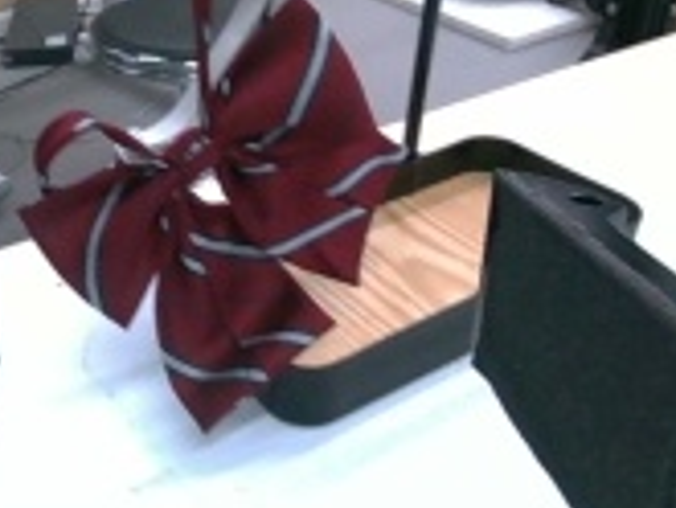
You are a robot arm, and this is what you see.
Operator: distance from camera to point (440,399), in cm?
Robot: 36.7
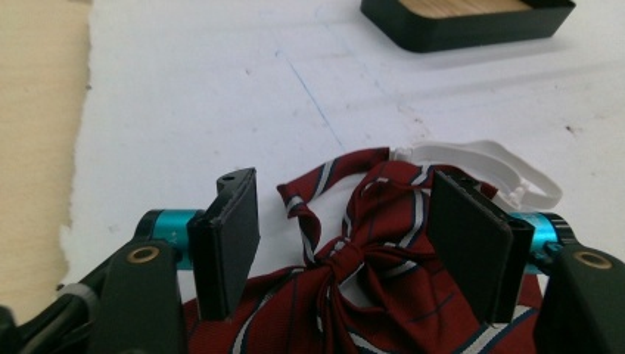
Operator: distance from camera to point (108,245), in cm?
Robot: 13.4
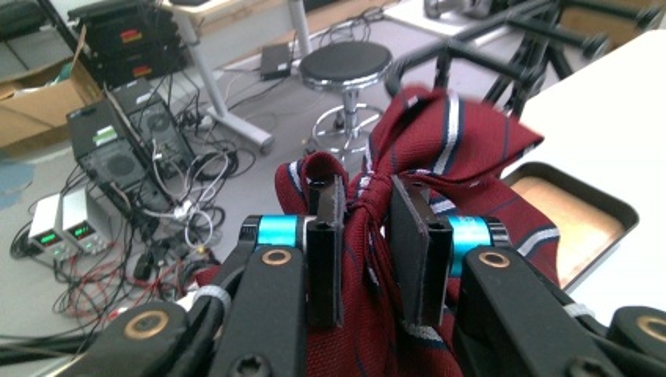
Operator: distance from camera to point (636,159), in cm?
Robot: 35.2
